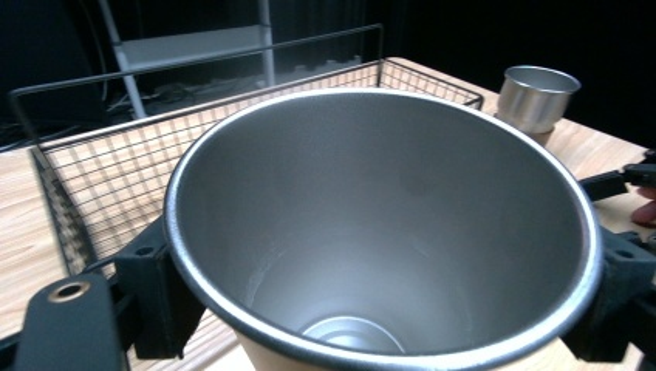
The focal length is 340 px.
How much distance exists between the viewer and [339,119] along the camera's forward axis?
0.10 metres

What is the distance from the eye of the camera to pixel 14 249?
0.26 meters

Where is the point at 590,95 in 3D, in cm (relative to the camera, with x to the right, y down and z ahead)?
(74.8, -26.0, 95.0)

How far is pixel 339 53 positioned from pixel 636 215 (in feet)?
7.86

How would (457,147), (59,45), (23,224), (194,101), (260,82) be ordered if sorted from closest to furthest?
(457,147)
(23,224)
(59,45)
(194,101)
(260,82)

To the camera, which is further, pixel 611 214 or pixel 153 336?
pixel 611 214

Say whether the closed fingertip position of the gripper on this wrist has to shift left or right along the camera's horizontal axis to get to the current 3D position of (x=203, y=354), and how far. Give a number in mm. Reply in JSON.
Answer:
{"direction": "left", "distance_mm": 87}

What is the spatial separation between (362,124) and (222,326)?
0.19 meters

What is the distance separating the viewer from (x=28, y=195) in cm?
31.4

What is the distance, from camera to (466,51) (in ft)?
4.17

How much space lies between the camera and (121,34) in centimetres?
168.1

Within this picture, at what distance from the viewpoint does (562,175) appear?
6.7cm

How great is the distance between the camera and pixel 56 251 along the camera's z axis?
10.41 inches

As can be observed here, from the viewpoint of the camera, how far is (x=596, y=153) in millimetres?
411

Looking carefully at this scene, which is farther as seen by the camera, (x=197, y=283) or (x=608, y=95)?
(x=608, y=95)

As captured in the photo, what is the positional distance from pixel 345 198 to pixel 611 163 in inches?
17.26

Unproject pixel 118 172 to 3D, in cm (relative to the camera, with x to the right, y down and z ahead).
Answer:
(-21.9, -1.4, 34.8)

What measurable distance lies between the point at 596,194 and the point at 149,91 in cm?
218.6

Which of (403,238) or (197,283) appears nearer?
(197,283)

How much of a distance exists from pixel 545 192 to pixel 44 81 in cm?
176.2

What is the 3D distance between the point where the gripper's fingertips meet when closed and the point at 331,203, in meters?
0.009

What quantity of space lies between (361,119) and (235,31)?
6.198ft

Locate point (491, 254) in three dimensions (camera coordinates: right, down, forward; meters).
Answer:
(0.042, 0.018, 0.086)

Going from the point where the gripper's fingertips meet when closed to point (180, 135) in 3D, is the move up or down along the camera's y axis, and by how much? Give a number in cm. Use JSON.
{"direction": "up", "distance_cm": 6.9}

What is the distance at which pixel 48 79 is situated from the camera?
1313 millimetres

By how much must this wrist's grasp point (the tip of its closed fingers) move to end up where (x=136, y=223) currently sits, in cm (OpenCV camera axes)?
(-17.5, 2.5, 17.6)

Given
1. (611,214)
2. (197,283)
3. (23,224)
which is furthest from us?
(611,214)
